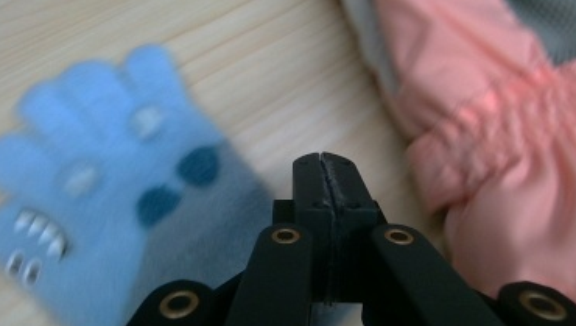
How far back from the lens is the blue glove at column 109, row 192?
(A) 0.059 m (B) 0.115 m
(B)
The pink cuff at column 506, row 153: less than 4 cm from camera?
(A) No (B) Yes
(A)
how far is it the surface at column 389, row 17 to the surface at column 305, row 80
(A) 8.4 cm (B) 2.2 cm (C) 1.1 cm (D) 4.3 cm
(D)
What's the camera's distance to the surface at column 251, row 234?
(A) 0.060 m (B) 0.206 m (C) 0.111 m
(C)
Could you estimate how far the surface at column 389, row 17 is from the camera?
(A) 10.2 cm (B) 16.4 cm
(A)
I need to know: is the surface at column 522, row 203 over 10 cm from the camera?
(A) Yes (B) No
(B)
